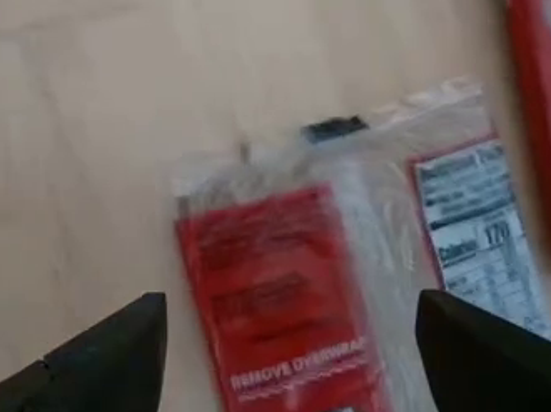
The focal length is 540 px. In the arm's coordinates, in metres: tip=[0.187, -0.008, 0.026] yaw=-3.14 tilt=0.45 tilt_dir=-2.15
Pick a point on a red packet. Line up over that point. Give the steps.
Red packet: pixel (278, 299)
Where the gripper would land: (254, 294)
Gap right in the image ≈ 0.007 m
Gap up in the image ≈ -0.001 m
Image right, in the arm's axes = (cos(yaw), sin(yaw)) = (cos(-3.14), sin(-3.14)) = (-1.000, -0.002)
Image up, in the arm's axes = (-sin(yaw), cos(yaw)) = (0.002, -1.000)
Move = gap right × image right + gap up × image up = 0.007 × (-1.000, -0.002) + (-0.001) × (0.002, -1.000) = (-0.007, 0.001) m
Target = tip + move = (0.187, -0.008) + (-0.007, 0.001) = (0.180, -0.007) m
Distance to move = √((-0.007)² + 0.001²) = 0.007 m
Already lined up (within 0.02 m)? 0.007 < 0.02, so yes
